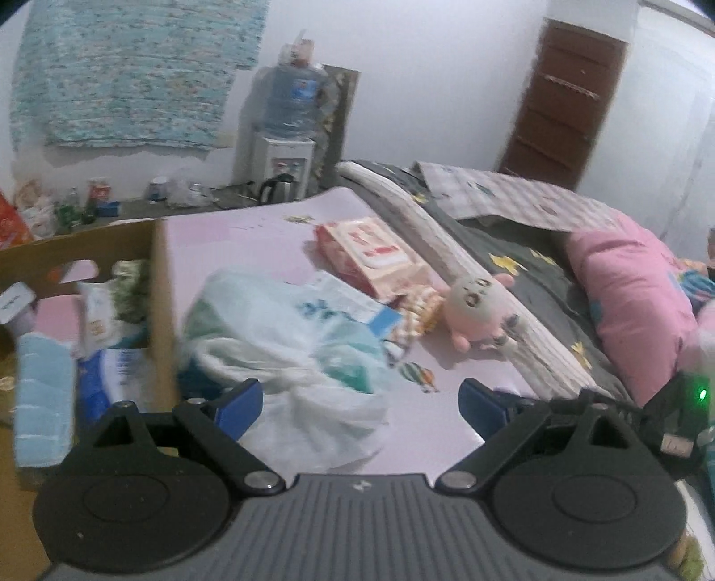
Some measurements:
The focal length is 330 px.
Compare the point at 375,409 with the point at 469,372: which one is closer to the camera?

the point at 375,409

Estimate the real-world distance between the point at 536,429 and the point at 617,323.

~56.7 cm

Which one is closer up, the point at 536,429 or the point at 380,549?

the point at 380,549

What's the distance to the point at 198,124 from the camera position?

~138.4 cm

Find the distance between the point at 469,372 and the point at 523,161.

~274.6 cm

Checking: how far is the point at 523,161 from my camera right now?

~245.1 cm

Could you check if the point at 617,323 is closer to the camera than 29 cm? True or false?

false

